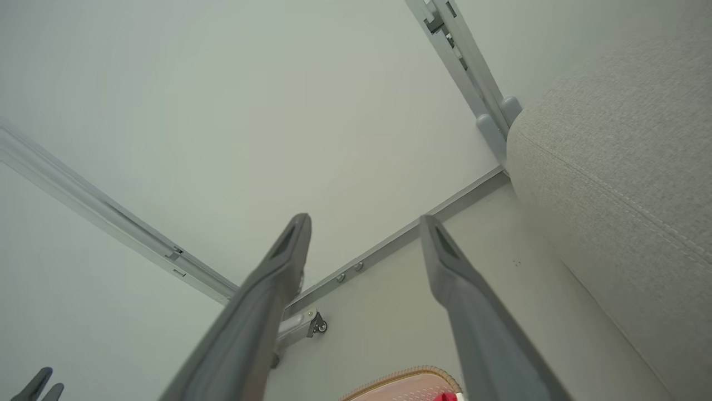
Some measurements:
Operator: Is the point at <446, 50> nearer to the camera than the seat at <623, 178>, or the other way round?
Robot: The seat at <623, 178> is nearer the lens.
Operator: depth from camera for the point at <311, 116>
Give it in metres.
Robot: The depth is 0.65 metres.
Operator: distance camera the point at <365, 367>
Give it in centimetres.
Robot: Roughly 66 centimetres.
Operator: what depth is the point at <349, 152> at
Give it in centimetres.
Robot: Approximately 70 centimetres.
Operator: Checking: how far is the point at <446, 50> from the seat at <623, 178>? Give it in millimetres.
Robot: I get 479 millimetres.
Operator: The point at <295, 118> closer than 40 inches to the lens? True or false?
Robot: True
